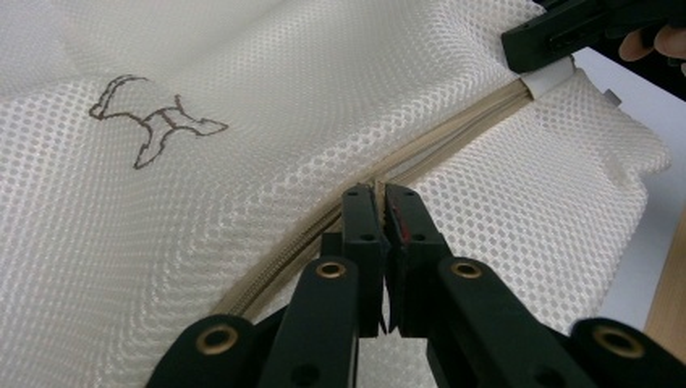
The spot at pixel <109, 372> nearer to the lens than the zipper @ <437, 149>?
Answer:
Yep
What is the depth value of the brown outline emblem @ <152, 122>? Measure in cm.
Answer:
Approximately 18.7 cm
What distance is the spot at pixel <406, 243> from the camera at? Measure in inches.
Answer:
Approximately 3.0 in
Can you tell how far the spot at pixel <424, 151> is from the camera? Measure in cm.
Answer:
Approximately 16.1 cm
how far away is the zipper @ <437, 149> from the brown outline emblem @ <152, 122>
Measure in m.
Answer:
Approximately 0.149 m
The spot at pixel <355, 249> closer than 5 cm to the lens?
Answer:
Nope
